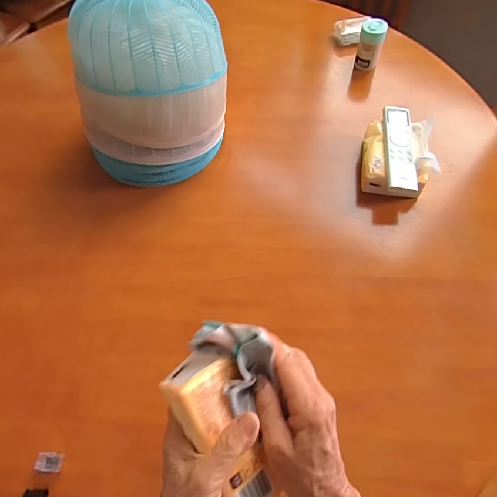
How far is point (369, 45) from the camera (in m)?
0.705
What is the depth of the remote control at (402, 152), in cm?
57.9
